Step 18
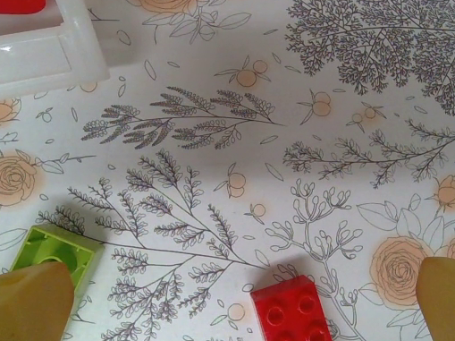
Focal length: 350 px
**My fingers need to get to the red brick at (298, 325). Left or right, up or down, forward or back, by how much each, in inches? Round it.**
1 inch to the right, 3 inches down, 2 inches forward

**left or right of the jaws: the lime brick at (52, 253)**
Left

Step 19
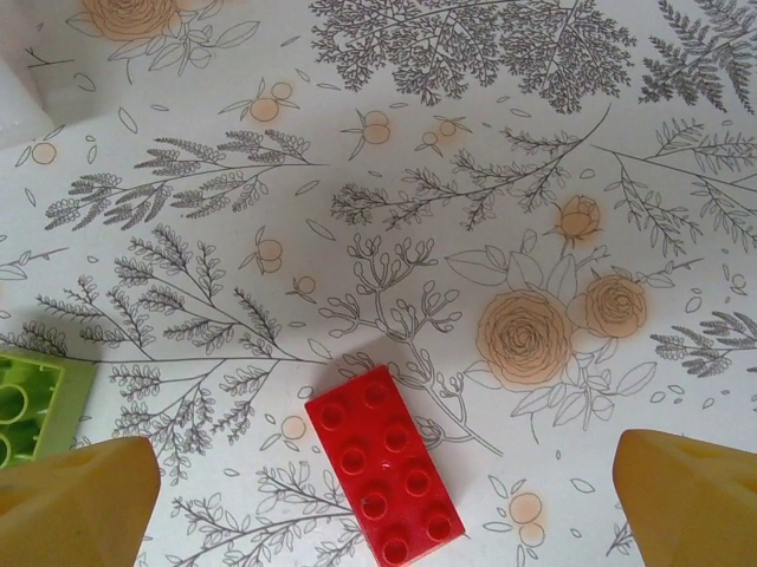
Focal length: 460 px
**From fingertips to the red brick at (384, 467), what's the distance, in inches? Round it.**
Approx. 3 inches

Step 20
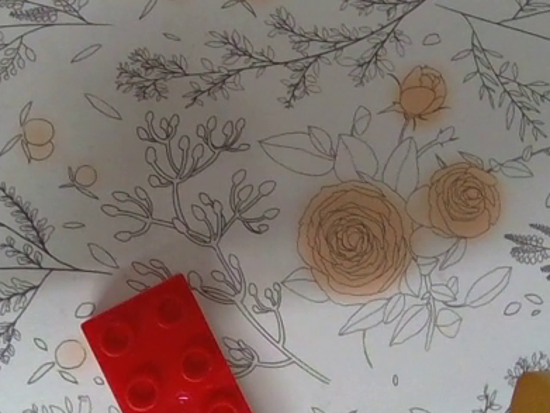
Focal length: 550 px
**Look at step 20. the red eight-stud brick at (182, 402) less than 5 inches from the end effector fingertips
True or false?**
True

